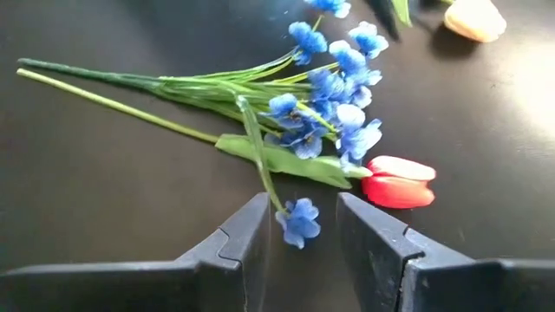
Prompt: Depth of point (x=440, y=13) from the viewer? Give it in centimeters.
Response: Around 26.4 centimeters

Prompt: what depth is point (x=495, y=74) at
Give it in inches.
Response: Around 9.6 inches

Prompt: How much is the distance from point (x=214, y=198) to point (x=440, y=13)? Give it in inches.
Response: Around 10.4 inches

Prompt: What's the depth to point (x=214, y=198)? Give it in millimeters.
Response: Around 206 millimeters

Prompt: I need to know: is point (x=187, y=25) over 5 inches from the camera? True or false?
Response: True

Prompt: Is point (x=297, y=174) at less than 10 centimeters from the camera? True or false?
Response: False

